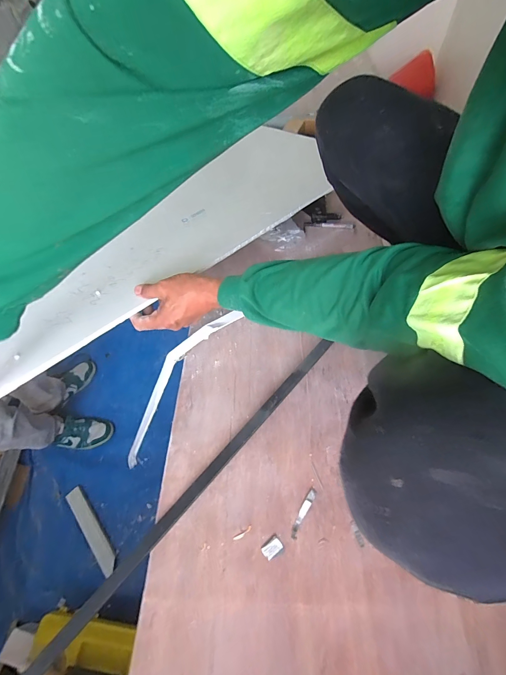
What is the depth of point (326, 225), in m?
0.84
